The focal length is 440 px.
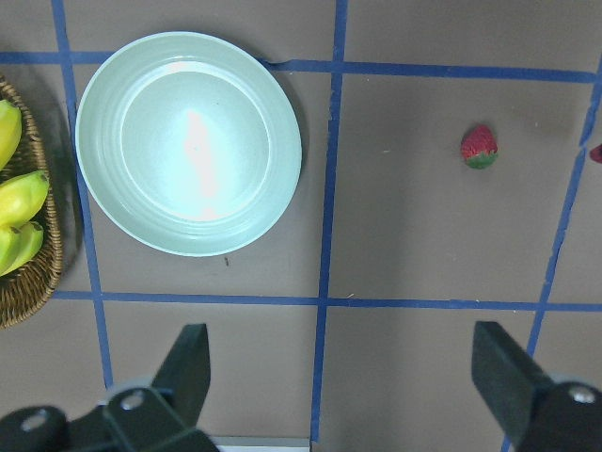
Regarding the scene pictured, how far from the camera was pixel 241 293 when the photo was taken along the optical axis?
466mm

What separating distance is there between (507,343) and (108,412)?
10.5 centimetres

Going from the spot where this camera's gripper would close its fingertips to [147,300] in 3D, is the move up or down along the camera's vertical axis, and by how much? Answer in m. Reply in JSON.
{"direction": "down", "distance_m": 0.042}

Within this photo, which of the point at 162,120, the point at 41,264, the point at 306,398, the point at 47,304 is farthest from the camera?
the point at 306,398

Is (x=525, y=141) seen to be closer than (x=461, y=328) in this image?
Yes

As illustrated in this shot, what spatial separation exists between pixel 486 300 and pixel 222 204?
0.297 m

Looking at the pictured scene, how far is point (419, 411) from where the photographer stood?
0.527 meters

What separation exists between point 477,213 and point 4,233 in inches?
16.80

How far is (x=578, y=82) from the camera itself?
1.301 ft

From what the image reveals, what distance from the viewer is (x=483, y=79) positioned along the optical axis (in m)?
0.394

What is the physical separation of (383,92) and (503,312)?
0.272 meters

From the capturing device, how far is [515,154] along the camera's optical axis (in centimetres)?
41.9

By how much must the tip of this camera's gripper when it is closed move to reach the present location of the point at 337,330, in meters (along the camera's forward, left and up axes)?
(0.325, -0.020, -0.077)

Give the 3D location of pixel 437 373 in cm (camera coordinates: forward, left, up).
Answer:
(50.7, -14.9, -17.2)

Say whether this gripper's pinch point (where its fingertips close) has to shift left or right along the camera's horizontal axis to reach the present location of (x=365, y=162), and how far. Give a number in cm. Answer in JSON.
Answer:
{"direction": "right", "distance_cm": 4.2}

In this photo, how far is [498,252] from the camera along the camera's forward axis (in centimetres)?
45.5

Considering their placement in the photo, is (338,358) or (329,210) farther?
(338,358)

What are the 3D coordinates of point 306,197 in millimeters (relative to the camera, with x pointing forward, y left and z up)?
(429, 2, 27)

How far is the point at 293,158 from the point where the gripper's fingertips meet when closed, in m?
0.259

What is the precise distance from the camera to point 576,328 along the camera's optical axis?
489 millimetres

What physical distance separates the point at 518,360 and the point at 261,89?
0.317 metres

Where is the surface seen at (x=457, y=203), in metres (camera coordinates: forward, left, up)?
(0.435, -0.147, 0.021)

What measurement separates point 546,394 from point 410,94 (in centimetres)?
33.5

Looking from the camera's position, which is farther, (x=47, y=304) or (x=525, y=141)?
(x=47, y=304)

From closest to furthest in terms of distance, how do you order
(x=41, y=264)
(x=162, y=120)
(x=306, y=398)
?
1. (x=162, y=120)
2. (x=41, y=264)
3. (x=306, y=398)

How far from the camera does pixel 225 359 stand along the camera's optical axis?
0.495m

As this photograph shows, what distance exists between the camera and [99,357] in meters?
0.492
